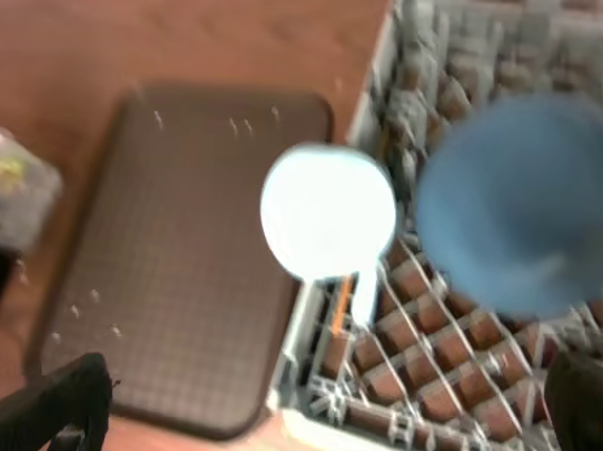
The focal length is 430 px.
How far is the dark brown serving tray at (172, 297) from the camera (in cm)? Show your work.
Real size ≈ 40.8 cm
Edges: (136, 416), (232, 87)
Size in pixels = √((232 - 136)² + (416 - 87)²) = 343 px
Distance from the camera = focal length · real size / size in pixels = 430 · 40.8 / 343 = 51.1 cm
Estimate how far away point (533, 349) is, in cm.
40.3
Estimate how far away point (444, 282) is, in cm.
43.7
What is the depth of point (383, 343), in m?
0.43
